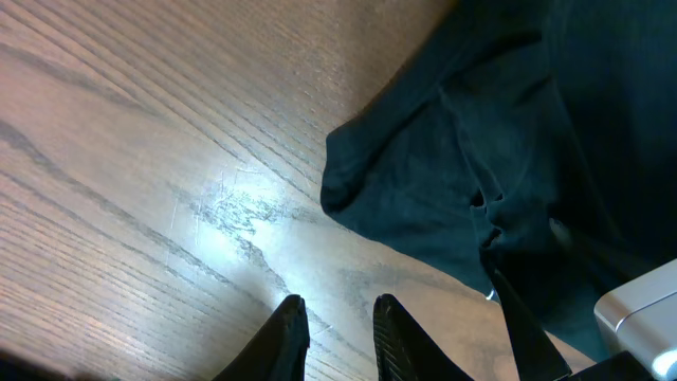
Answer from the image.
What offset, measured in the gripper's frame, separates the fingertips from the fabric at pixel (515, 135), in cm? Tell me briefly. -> Looks like 10.2 cm right, 1.4 cm up and 12.2 cm forward.
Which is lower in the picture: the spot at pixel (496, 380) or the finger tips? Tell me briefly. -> The spot at pixel (496, 380) is lower in the picture.
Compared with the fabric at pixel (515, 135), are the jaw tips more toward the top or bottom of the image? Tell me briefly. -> The jaw tips are closer to the bottom edge than the fabric at pixel (515, 135).
